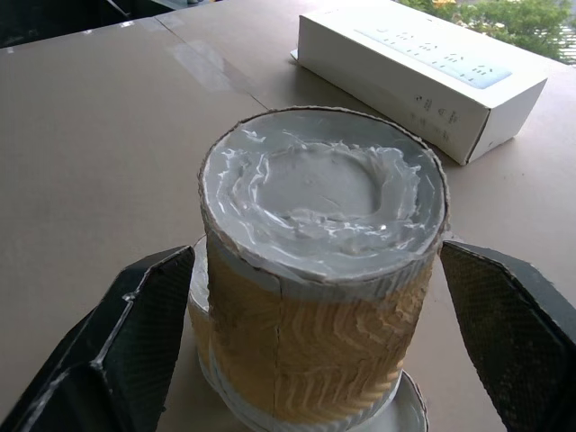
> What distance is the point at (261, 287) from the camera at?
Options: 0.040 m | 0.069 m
0.069 m
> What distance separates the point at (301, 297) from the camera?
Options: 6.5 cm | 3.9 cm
6.5 cm
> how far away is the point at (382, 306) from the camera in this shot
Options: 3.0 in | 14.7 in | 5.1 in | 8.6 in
3.0 in
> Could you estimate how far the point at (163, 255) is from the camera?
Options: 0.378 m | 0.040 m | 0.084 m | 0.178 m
0.084 m
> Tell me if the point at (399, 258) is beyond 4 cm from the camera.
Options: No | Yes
Yes
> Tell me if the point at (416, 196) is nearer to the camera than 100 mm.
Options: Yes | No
Yes
